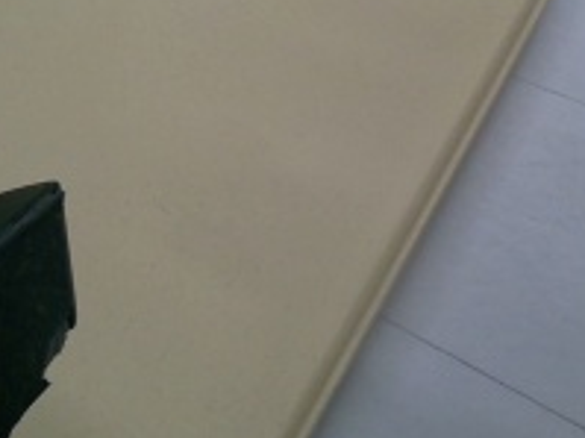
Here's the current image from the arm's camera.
Prompt: The spot at pixel (363, 22) and the beige tray at (139, 63): distance? Measure in mm. Reply in plain English.
Response: The segment joining the spot at pixel (363, 22) and the beige tray at (139, 63) has a length of 88 mm.

